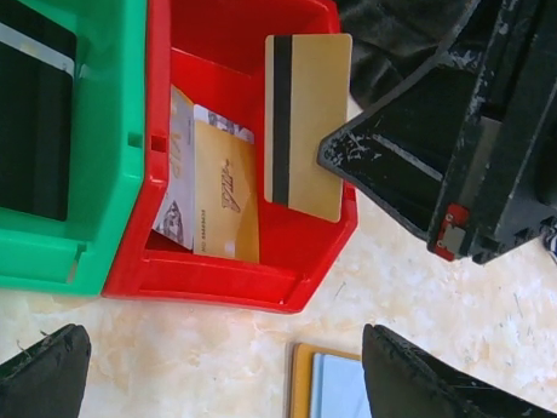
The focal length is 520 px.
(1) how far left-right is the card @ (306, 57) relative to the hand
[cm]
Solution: 3.7 cm right
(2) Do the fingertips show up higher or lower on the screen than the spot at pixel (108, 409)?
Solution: higher
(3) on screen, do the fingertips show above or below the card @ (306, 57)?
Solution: below
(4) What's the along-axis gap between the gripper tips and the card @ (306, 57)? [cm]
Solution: 14.7 cm
